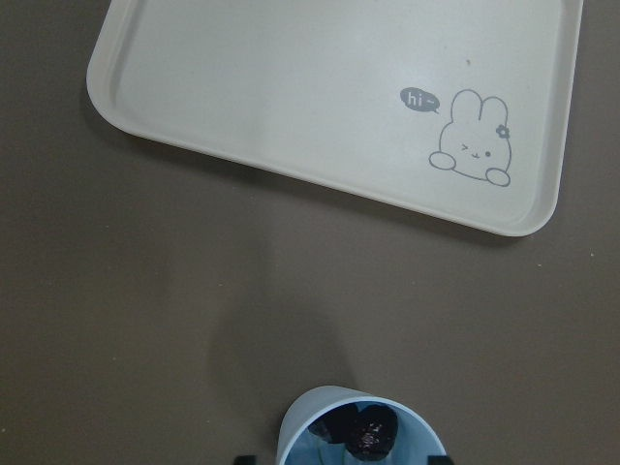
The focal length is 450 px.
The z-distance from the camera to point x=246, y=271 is 27.1 cm.
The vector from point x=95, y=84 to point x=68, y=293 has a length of 12.2 cm.
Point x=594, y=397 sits 29.8 cm from the camera.
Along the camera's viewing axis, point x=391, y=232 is 29.1 cm out.
